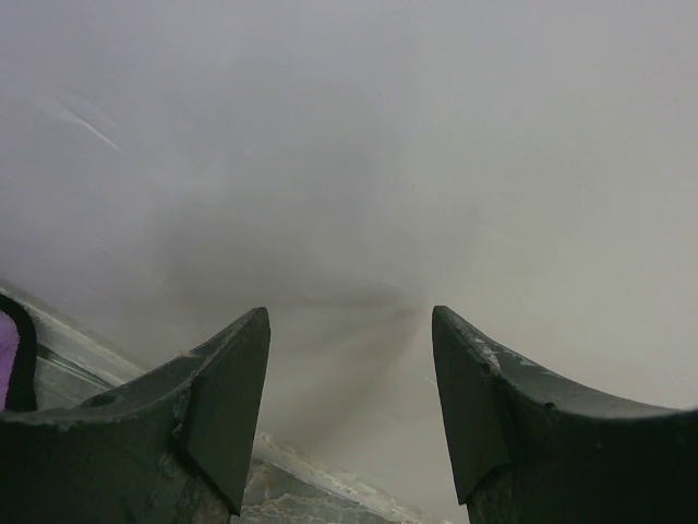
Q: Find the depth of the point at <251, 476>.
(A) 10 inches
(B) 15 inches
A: (A) 10 inches
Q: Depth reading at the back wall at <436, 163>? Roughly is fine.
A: 5 inches.
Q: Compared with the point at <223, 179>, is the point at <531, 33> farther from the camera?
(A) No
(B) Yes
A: (A) No
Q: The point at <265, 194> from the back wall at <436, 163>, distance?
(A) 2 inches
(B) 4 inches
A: (A) 2 inches
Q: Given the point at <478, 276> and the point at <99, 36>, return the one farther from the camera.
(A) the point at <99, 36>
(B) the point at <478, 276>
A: (B) the point at <478, 276>
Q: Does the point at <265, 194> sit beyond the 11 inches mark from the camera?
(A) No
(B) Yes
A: (A) No
